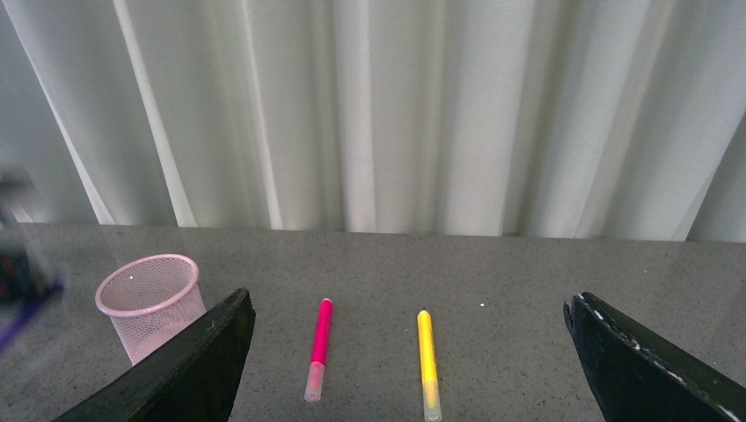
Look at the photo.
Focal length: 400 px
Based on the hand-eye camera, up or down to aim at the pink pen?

down

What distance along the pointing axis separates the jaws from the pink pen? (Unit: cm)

18.4

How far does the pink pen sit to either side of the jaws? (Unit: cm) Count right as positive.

-6.4

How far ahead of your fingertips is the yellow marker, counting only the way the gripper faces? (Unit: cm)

16.4

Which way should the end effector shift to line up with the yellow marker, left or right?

right

